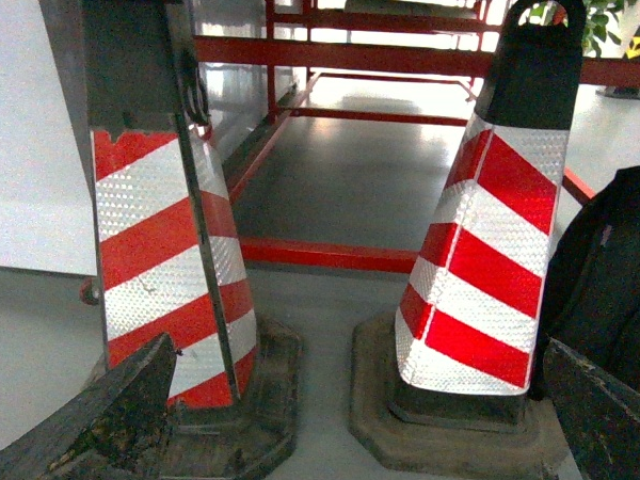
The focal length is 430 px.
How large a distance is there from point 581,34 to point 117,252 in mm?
608

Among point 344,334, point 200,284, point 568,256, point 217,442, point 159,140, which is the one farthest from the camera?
point 344,334

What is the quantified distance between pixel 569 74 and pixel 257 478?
69.1cm

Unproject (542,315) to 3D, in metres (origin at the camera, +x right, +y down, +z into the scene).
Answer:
(0.395, 0.135, 0.748)

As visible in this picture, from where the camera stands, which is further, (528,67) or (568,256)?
(568,256)

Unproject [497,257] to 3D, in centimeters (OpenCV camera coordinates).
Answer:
(24.3, 2.5, 58.2)

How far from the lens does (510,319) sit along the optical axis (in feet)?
2.023

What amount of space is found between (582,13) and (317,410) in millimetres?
700

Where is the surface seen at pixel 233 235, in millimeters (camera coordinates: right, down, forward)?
(-131, -7, 637)

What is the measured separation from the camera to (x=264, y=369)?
755mm

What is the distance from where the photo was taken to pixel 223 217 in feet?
1.940

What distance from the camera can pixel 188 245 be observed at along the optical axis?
0.524 meters

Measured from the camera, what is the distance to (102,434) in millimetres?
70

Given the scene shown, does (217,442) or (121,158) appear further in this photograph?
(217,442)

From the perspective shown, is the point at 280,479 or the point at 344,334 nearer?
the point at 280,479

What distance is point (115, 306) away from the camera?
0.551 metres

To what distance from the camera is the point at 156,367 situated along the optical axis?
88 mm

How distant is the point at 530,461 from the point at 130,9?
0.813 meters

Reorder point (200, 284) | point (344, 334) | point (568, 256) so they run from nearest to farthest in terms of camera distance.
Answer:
point (200, 284) → point (568, 256) → point (344, 334)

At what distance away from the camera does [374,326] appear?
0.918m

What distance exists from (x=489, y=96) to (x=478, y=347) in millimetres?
359

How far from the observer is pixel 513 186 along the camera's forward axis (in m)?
0.546

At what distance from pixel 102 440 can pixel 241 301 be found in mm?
605
